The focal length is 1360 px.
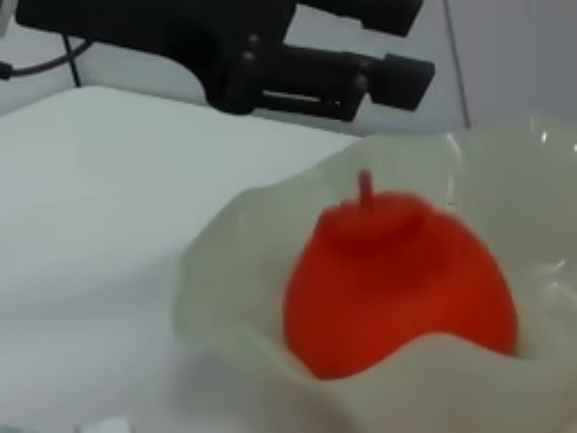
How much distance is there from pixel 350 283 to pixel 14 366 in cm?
19.0

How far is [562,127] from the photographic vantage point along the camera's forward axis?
0.606m

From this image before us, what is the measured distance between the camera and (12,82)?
101.8 centimetres

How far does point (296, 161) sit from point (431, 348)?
36.5 centimetres

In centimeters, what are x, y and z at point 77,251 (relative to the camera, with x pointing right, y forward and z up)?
(-11.4, 73.7, -1.9)

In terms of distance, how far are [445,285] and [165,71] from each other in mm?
480

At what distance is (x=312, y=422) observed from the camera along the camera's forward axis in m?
0.531

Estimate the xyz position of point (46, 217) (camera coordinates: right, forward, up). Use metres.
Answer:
(-0.142, 0.794, -0.001)

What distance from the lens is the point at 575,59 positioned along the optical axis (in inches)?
26.66

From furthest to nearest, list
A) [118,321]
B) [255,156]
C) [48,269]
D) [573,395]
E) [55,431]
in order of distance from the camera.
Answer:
1. [255,156]
2. [48,269]
3. [118,321]
4. [55,431]
5. [573,395]

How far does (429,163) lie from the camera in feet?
2.039

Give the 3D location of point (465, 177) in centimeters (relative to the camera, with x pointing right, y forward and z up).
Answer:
(7.8, 61.7, 1.8)

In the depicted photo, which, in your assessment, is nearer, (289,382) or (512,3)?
(289,382)

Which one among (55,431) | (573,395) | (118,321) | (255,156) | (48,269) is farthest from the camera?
(255,156)

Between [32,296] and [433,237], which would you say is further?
[32,296]

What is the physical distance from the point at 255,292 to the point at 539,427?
0.135 meters

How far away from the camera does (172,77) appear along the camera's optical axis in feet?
3.121

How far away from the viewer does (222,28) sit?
0.473 m

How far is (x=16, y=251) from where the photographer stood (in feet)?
2.478

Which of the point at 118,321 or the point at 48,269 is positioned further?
the point at 48,269

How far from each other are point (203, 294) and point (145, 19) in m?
0.129

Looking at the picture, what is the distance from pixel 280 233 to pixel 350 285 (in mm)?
88

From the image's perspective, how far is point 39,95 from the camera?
103.4cm
